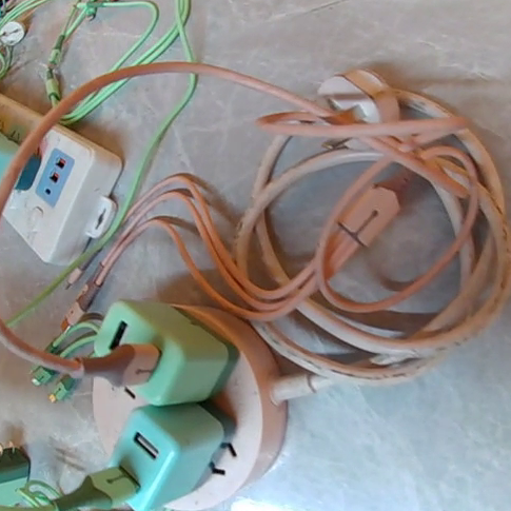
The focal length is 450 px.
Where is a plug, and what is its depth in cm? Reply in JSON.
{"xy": [197, 361], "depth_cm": 16.1}
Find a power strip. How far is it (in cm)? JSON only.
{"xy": [67, 209], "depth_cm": 24.8}
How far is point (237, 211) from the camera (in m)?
0.225
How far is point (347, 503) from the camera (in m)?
0.193
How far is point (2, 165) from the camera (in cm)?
24.0
